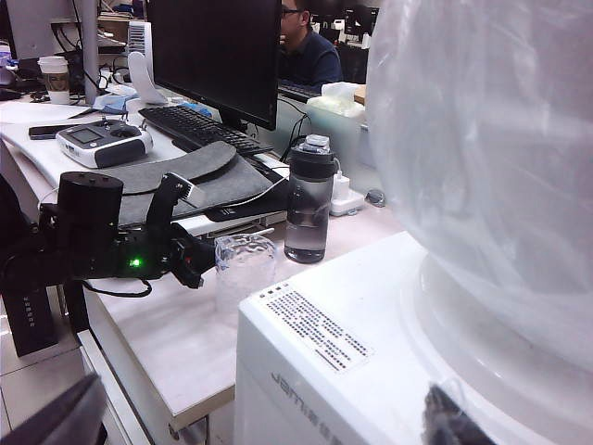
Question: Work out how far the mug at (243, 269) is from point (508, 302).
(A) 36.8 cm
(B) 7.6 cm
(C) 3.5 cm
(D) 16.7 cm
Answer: A

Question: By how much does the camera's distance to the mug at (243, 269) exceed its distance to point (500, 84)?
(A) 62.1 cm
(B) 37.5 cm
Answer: B

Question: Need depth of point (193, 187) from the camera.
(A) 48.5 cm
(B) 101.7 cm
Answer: A

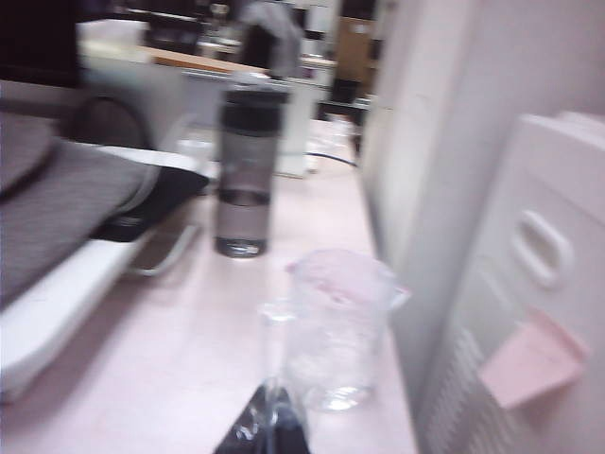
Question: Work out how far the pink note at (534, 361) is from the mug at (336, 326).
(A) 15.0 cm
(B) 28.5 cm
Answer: A

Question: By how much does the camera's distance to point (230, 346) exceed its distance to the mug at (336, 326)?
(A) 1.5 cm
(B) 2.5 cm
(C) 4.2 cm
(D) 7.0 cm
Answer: D

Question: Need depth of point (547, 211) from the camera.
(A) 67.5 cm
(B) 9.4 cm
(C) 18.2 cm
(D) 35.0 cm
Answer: D

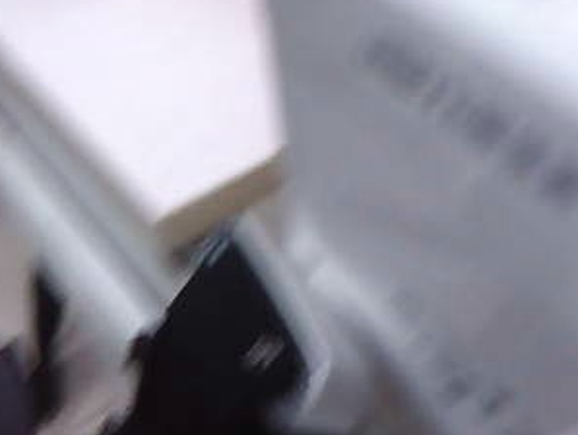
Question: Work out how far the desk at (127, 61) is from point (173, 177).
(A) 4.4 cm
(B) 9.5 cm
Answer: B

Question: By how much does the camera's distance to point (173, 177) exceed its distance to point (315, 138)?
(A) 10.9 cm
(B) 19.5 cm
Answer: B

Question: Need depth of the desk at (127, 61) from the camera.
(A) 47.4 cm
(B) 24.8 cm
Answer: A

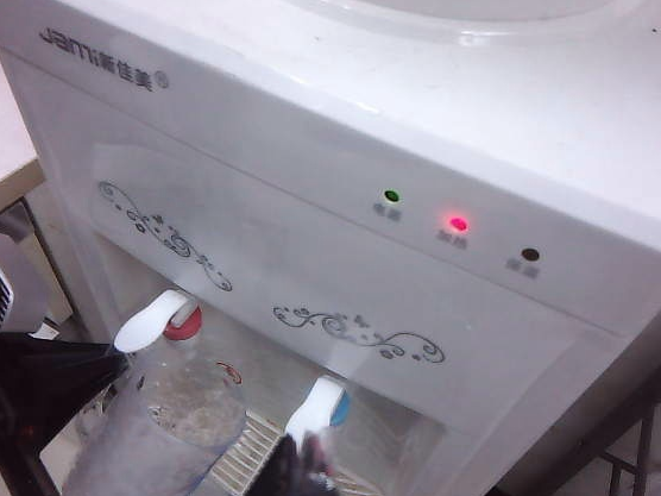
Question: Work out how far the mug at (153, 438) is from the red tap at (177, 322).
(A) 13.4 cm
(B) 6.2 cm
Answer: B

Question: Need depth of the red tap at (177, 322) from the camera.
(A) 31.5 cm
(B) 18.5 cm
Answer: A

